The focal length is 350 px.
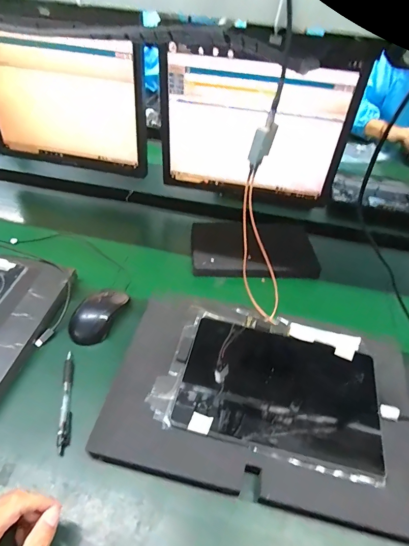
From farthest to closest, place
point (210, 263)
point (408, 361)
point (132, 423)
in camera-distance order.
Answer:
point (210, 263) > point (408, 361) > point (132, 423)

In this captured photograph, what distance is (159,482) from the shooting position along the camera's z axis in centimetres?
40.0

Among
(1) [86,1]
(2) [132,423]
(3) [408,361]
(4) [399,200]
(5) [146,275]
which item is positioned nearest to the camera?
(1) [86,1]

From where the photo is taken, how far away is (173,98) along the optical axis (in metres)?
0.68

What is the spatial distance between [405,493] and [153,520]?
10.98 inches

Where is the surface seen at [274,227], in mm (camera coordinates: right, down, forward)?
(153, -99, 773)

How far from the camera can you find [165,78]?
0.65 meters

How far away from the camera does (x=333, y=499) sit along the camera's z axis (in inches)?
15.34

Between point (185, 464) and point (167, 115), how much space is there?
610mm

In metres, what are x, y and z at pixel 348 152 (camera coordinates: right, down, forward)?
(0.445, -0.372, 1.093)

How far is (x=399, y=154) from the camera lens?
3.942 ft

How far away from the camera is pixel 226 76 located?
2.178 feet

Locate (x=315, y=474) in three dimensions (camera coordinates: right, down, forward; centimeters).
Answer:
(12.6, 23.0, 40.3)

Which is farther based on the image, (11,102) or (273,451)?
(11,102)

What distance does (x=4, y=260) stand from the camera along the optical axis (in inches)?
23.41

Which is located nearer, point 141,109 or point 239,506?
point 239,506

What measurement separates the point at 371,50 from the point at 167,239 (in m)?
0.56

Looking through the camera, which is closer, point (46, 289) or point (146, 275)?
point (46, 289)

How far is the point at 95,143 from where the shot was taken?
0.96 meters

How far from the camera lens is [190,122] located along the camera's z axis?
0.72m

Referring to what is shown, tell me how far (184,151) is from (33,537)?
678 mm

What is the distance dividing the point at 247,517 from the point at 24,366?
344 millimetres

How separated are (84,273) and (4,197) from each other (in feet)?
1.16
